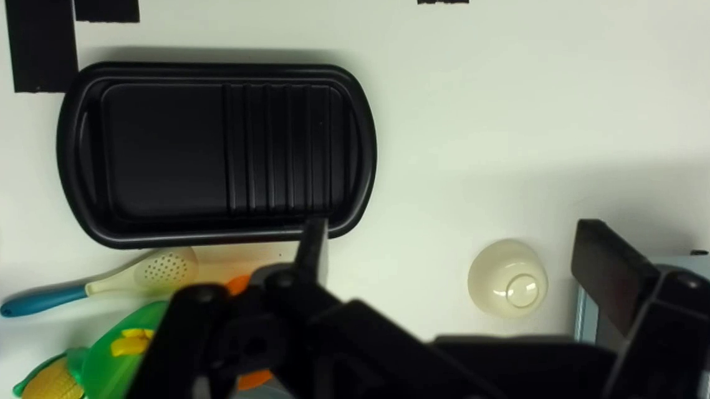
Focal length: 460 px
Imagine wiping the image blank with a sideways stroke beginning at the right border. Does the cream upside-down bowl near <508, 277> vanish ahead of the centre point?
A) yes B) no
A)
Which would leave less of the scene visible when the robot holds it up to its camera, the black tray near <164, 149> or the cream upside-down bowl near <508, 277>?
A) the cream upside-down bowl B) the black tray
B)
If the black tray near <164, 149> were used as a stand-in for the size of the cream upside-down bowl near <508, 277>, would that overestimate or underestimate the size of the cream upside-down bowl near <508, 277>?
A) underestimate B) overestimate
B)
